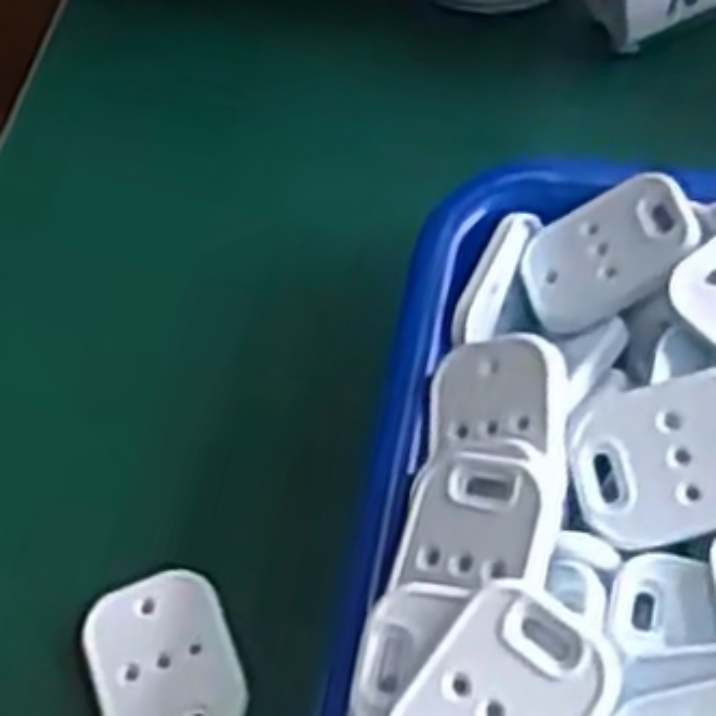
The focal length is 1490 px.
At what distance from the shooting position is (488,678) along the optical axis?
256 millimetres

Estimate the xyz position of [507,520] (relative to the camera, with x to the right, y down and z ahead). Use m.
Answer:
(0.027, 0.029, 0.277)

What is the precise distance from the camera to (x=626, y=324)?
12.43 inches

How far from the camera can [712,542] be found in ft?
0.916

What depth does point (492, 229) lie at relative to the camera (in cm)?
33.3

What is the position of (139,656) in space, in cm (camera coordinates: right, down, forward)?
(-4.5, 6.1, 31.8)

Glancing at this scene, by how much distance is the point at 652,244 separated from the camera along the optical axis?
317 mm

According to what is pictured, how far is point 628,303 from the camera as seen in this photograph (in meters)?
0.317

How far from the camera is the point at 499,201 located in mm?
337

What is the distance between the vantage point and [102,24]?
43.1cm

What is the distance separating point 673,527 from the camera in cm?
28.3
